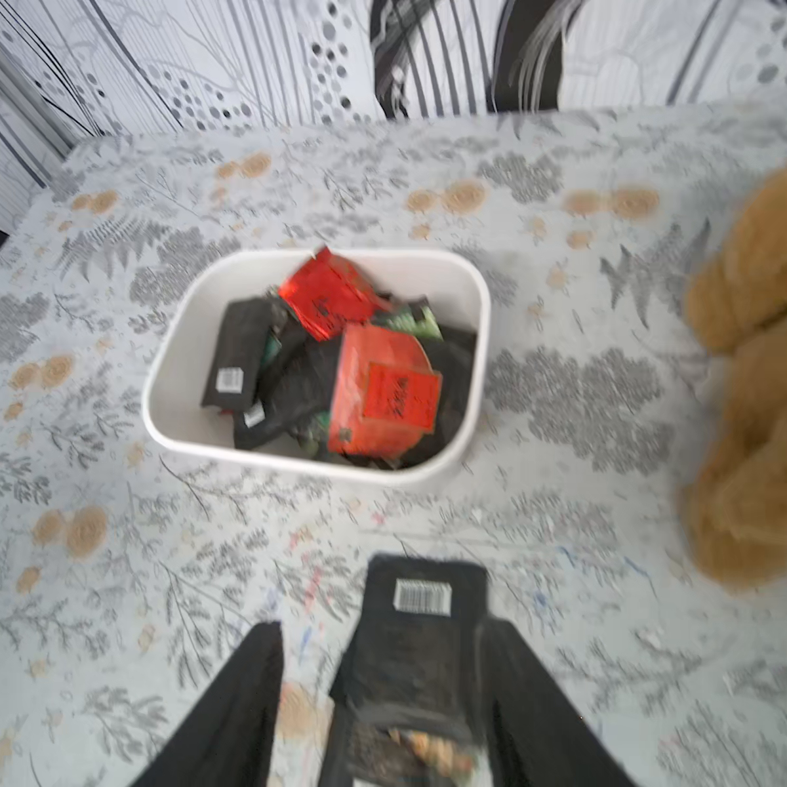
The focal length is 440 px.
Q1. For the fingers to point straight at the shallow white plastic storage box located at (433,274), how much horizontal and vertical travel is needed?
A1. 0.036m right and 0.016m up to line up with the shallow white plastic storage box.

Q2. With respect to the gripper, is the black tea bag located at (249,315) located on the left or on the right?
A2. I'm going with left.

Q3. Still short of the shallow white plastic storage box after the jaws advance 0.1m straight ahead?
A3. Yes.

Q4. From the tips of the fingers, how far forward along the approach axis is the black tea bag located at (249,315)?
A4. 0.277m ahead.

